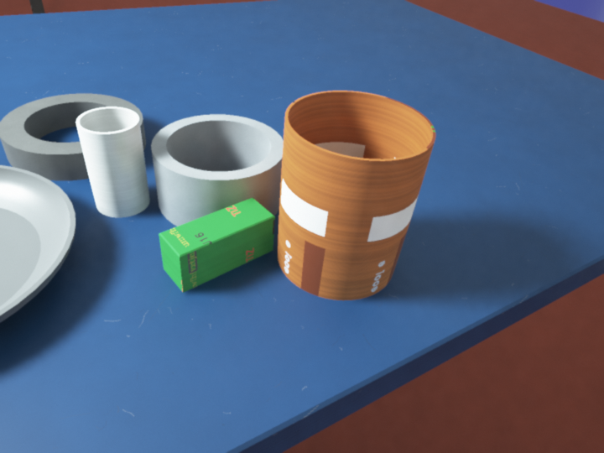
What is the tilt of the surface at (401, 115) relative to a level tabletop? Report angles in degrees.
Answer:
90 degrees
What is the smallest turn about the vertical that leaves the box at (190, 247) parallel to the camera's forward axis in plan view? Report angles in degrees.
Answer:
46 degrees
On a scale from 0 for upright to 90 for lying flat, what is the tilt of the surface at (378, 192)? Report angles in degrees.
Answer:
0 degrees
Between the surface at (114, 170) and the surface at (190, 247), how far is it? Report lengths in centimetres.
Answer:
8.8 centimeters
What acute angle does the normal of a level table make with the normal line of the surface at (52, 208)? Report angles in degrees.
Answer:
39 degrees
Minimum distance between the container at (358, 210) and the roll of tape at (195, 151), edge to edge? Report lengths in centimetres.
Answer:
1.8 centimeters
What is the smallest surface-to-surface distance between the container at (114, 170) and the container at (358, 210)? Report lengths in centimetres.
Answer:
10.5 centimeters
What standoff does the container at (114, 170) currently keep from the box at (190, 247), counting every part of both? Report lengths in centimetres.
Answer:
6.4 centimeters
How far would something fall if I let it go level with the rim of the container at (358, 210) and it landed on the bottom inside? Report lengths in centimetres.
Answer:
9.9 centimeters
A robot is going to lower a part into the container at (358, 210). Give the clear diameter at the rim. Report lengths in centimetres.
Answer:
8.2 centimeters
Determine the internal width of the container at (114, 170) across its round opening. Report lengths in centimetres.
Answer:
3.6 centimeters
